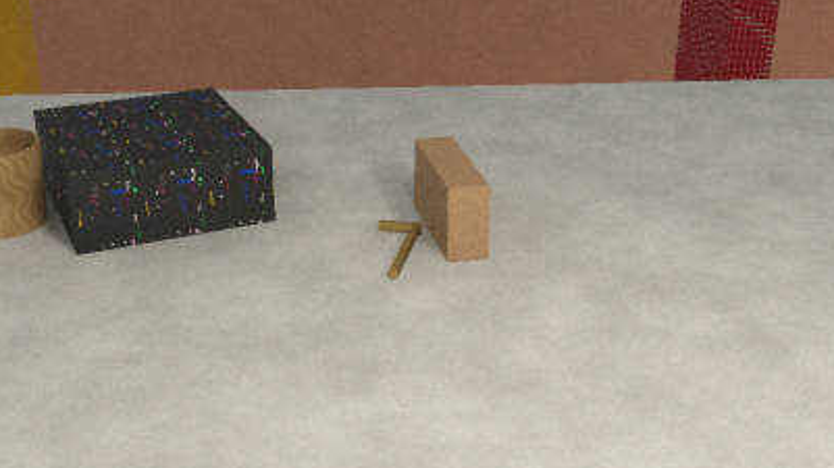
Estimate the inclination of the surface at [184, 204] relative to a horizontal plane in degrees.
90 degrees
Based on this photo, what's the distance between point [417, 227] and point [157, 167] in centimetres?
20.2 centimeters
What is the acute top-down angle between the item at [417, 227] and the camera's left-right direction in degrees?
78 degrees
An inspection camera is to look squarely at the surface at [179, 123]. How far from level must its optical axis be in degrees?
90 degrees
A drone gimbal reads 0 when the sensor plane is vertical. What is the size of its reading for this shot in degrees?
24 degrees
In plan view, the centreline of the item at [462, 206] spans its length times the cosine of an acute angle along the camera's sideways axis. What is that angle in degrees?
77 degrees
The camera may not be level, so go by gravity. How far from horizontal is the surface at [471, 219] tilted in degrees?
90 degrees
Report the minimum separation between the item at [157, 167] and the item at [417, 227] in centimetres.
8.5 centimeters
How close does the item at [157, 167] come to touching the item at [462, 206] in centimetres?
11.5 centimeters
